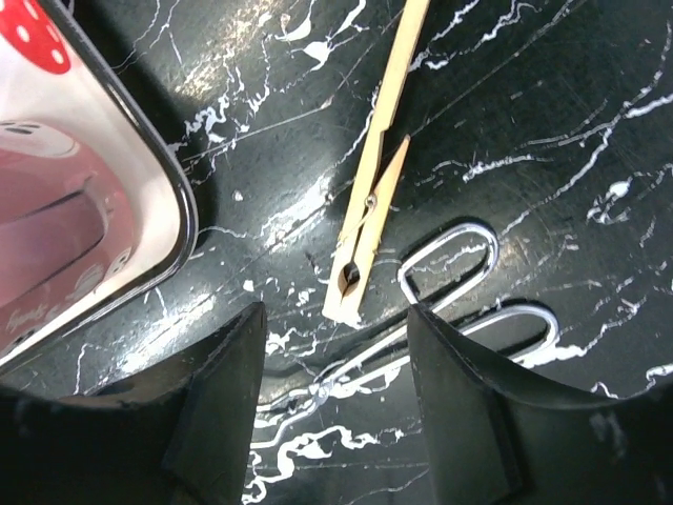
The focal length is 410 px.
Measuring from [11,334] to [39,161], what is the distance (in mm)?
68

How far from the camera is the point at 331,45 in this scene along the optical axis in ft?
0.523

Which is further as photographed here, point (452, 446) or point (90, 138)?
point (90, 138)

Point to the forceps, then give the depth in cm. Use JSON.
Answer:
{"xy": [322, 390], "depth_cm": 24.0}

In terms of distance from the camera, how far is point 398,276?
0.196 metres

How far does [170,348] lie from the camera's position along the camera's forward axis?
0.249 meters

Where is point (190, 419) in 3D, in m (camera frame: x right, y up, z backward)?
(-0.027, -0.029, -0.073)

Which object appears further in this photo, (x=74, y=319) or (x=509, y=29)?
(x=74, y=319)

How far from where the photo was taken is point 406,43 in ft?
0.471

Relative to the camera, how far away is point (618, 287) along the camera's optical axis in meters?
0.180

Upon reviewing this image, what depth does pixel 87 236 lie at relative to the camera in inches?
4.76

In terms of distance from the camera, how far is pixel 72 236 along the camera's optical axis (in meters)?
0.115

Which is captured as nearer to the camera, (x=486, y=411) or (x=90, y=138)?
(x=486, y=411)

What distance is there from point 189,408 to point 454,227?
13.6 cm

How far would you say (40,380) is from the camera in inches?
11.32

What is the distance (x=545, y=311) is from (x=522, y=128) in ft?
0.274

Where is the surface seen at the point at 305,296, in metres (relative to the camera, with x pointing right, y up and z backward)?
(-0.018, -0.020, -0.213)

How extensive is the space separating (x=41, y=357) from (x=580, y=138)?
338mm
